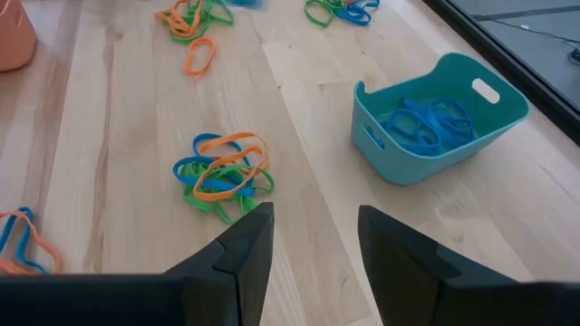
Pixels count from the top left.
Relative to the hand, does the orange basket @ x=16, y=30 fall on the left or right? Tell me briefly.
Left, that's it.
How far should you strafe to line up with the teal basket @ x=403, y=167 in centimeters? Tell me briefly.
Should be 8.4 cm to the right.
Still short of the teal basket @ x=403, y=167 after the jaws advance 20 cm straight ahead? Answer yes or no.
No
